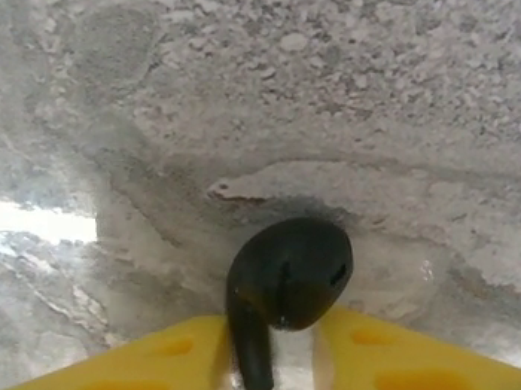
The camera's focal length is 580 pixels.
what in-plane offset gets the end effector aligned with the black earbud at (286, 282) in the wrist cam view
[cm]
Right 0.2 centimeters, up 1.8 centimeters
